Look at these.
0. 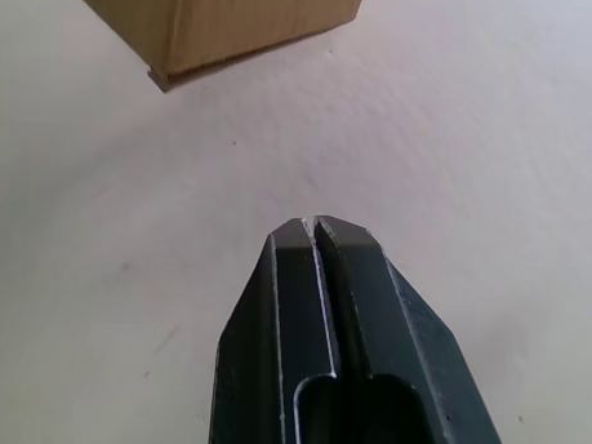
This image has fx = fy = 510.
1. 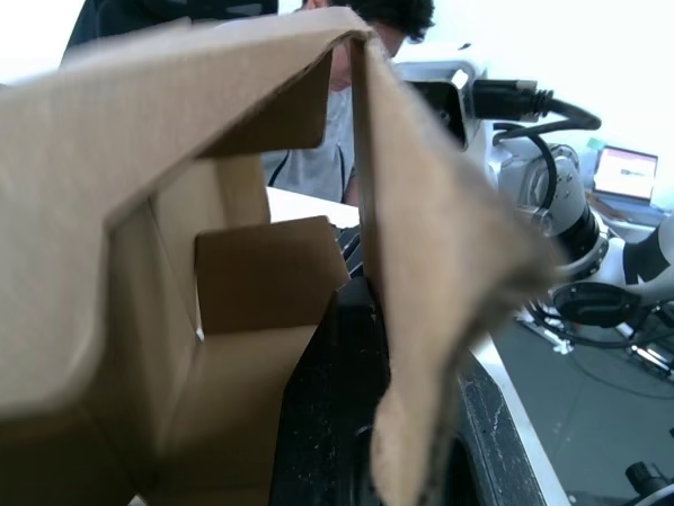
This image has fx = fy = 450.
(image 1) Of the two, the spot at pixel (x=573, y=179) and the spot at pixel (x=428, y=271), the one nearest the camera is the spot at pixel (x=428, y=271).
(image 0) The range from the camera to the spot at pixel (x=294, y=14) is 15.4 cm.
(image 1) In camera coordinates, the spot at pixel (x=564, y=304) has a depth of 38.3 cm.
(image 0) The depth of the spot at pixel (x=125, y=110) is 15.3 cm.
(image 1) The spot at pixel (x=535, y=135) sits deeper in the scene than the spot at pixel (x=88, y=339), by 20.9 cm.
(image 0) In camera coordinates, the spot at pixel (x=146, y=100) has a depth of 15.5 cm.
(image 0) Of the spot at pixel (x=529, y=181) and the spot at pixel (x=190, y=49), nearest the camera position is the spot at pixel (x=190, y=49).
